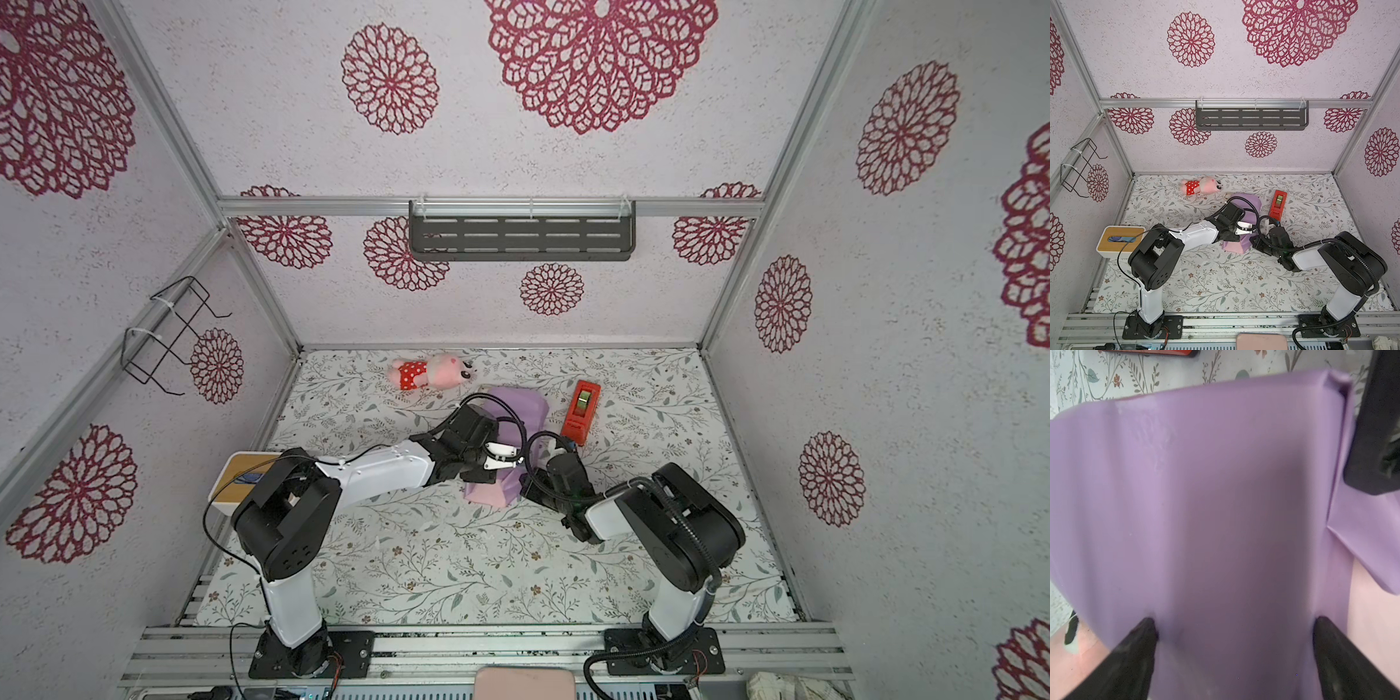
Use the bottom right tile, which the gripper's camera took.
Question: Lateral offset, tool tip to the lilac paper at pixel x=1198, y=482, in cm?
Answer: 1.3 cm to the left.

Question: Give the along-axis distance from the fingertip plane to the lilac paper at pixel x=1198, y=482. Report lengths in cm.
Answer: 0.8 cm.

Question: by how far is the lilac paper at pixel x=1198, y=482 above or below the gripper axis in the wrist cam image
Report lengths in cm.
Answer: 6.2 cm up.

